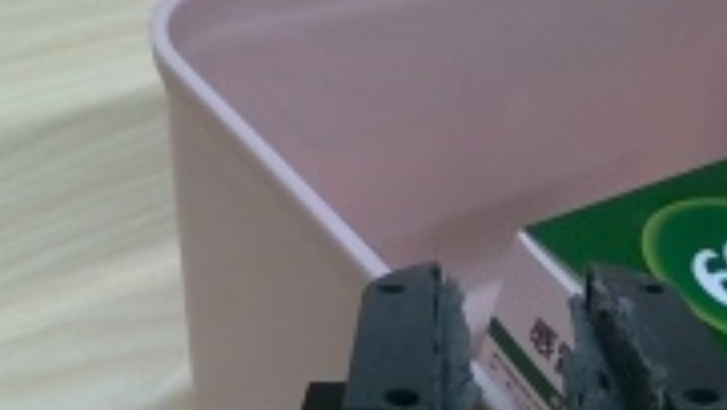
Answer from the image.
| farther of the pink box seen at (255,194) and the surface at (492,178) | The surface at (492,178). |
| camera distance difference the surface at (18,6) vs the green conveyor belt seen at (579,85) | Not in frame. |
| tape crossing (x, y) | Can't see any tape crossing. |
